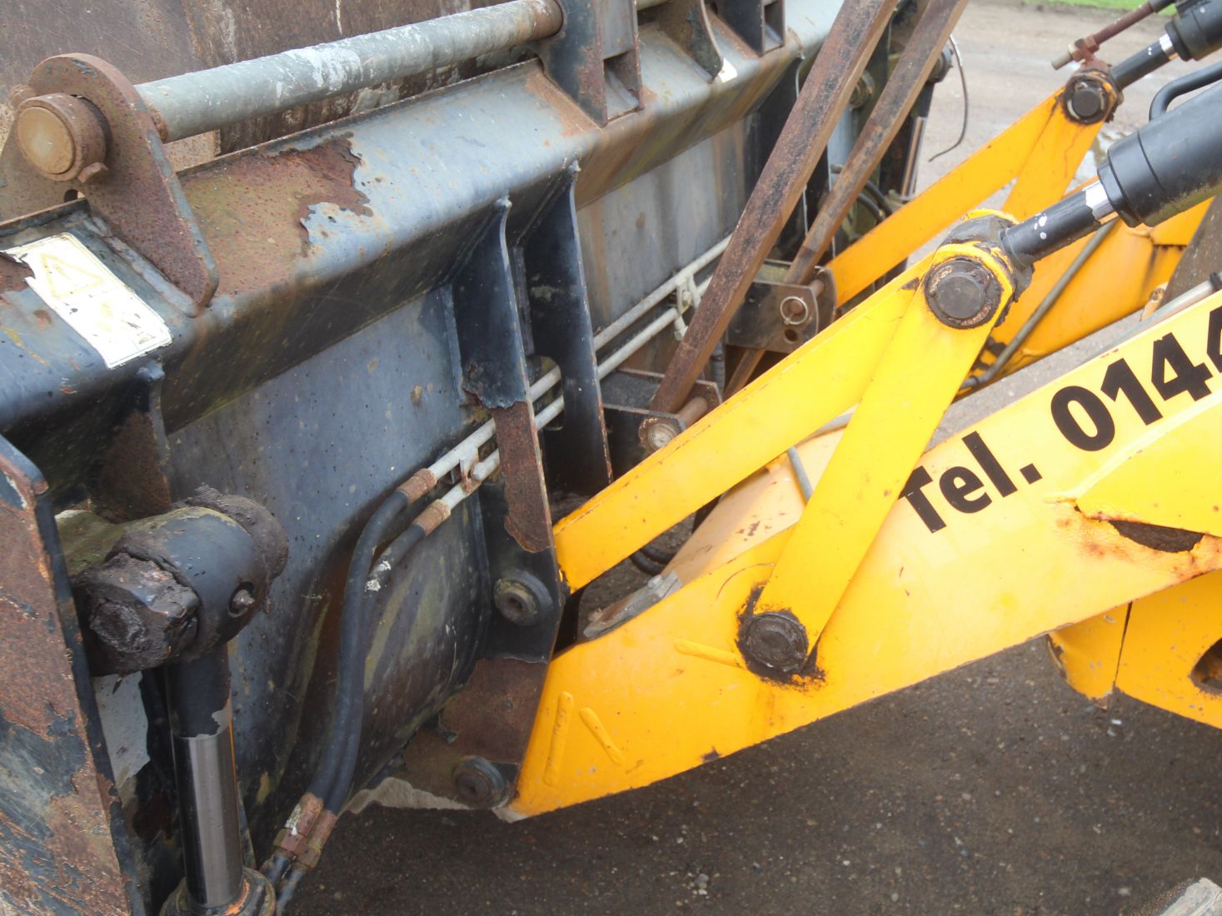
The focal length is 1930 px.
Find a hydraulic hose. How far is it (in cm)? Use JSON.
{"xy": [354, 648], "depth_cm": 192.4}
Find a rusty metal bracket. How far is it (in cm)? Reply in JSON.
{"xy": [502, 375], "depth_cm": 211.3}
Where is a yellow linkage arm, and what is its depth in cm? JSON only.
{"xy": [879, 451], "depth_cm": 196.9}
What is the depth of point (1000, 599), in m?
1.98
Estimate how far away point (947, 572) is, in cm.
198.9
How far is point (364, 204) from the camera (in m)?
1.85
